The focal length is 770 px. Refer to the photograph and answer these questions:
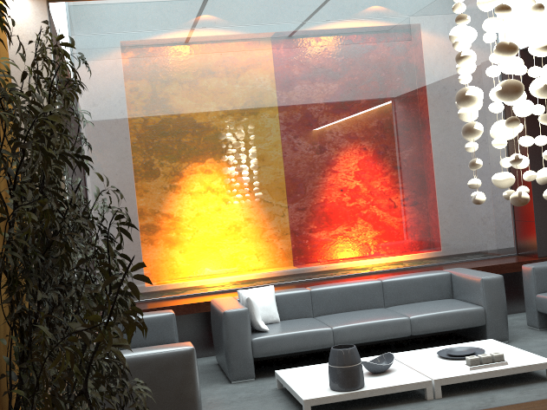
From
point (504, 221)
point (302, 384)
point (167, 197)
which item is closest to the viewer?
point (302, 384)

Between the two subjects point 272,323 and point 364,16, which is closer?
point 272,323

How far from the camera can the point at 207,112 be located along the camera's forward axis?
855 centimetres

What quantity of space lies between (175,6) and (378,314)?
400 centimetres

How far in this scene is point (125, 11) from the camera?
8.37 metres

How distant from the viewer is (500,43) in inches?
160

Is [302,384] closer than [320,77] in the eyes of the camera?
Yes

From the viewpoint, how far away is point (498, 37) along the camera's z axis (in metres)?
9.27

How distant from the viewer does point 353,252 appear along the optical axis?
29.2 ft

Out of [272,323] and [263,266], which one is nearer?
[272,323]

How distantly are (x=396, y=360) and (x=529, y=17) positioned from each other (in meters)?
4.35

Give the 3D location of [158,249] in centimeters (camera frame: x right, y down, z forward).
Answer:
(-127, 49, 845)

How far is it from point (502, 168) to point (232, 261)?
11.3ft

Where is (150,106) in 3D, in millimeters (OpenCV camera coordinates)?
(-1350, -1083, 8426)

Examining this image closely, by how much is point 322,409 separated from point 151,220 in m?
3.43

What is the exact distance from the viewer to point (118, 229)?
2.74 meters

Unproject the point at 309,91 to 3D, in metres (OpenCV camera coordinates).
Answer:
(0.42, -1.30, 8.80)

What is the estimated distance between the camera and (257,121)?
28.5 feet

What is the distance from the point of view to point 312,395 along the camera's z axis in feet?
18.6

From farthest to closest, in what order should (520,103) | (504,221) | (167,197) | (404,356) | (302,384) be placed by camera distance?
1. (504,221)
2. (167,197)
3. (404,356)
4. (302,384)
5. (520,103)

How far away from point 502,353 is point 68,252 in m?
4.43

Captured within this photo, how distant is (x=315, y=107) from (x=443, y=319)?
9.60 ft

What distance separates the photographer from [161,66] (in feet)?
27.7
